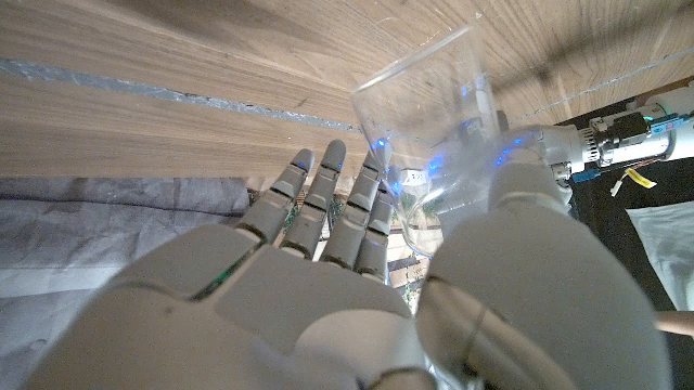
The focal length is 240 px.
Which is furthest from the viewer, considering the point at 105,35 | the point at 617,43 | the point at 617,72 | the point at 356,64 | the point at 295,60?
the point at 617,72

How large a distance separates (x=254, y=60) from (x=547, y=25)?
0.29 meters

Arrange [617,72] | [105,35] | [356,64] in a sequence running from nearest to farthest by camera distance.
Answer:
[105,35] < [356,64] < [617,72]

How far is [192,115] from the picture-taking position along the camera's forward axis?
0.864 feet

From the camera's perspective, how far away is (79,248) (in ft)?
1.11

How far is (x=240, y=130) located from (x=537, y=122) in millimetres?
682

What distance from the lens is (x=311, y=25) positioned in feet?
0.61

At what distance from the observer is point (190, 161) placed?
380 mm

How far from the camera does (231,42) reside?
0.19 meters

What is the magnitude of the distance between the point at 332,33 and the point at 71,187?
1.396 ft

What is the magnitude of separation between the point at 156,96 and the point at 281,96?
0.11 metres

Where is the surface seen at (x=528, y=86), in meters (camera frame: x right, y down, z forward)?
(0.280, -0.172, 0.381)

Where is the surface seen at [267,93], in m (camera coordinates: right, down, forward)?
(-0.090, -0.108, 0.257)

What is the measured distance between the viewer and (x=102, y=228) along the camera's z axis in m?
0.36

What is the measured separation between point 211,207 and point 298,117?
0.909ft

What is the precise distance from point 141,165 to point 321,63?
1.035 feet

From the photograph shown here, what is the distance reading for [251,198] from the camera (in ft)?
1.69

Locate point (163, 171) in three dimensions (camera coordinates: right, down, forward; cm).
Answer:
(-30.9, -4.8, 39.5)

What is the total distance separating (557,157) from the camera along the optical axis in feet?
1.06

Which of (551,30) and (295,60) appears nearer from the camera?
(295,60)

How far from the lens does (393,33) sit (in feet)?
0.69

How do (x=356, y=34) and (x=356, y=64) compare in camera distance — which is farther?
(x=356, y=64)

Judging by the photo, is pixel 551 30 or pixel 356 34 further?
pixel 551 30
